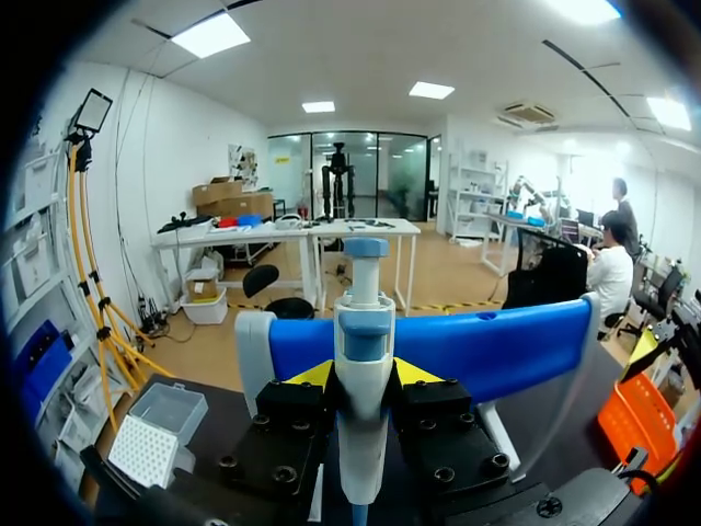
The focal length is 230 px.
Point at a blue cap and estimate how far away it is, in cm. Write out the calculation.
Pixel: (358, 247)
Endpoints: (344, 247), (388, 247)
Span in the image = 388 − 344 = 44 px
True span ≈ 1.8 cm
Depth = focal length × true span / span in the image = 230 × 1.8 / 44 = 9.4 cm
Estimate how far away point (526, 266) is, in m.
1.060
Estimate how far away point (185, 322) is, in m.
1.655
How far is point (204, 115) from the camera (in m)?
2.140
